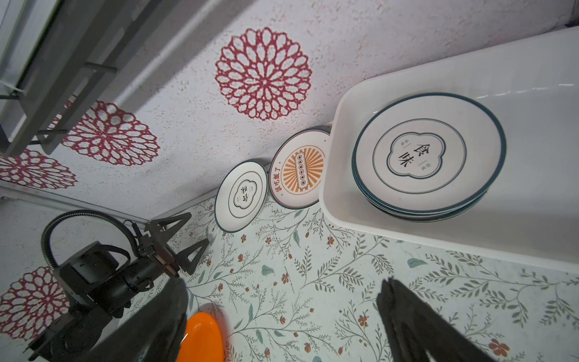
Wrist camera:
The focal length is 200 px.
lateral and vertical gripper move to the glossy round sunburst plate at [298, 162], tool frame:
right: 30mm, down: 95mm
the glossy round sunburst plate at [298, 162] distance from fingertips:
377mm
